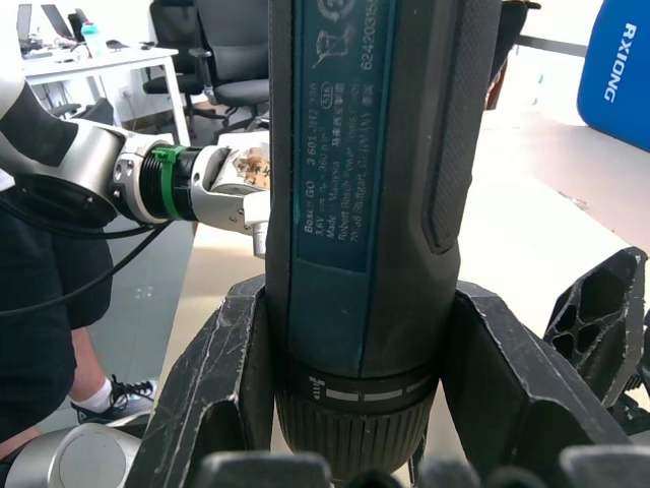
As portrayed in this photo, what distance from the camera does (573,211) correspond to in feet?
1.345

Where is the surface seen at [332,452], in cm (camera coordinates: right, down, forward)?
(0.1, 4.4, 8.2)

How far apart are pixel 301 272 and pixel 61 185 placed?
0.261 meters

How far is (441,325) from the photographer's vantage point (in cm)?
7.6

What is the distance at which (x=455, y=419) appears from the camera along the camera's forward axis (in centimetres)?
8.0

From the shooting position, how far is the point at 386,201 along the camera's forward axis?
0.198 feet

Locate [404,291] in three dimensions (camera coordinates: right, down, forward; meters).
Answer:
(0.013, 0.008, 0.066)

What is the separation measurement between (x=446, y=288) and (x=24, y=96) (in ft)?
0.933

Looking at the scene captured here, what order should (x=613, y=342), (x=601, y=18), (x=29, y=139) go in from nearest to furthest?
(x=613, y=342) < (x=29, y=139) < (x=601, y=18)

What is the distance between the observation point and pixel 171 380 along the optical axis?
0.061 m

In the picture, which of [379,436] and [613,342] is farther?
[613,342]

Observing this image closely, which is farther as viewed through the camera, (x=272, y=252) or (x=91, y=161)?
(x=91, y=161)

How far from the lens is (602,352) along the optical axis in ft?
0.350

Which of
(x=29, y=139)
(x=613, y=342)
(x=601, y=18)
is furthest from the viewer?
(x=601, y=18)

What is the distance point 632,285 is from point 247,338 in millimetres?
101

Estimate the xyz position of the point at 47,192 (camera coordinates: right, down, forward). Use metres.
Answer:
(-0.186, -0.033, 0.262)

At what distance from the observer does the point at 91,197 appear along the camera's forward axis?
0.270 m

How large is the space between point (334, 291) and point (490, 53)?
0.045 metres

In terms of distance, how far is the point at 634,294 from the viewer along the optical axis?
0.104 m

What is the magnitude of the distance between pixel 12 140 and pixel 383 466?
278mm

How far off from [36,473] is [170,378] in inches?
14.82

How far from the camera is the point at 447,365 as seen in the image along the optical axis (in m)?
0.083

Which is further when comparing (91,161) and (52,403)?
(52,403)
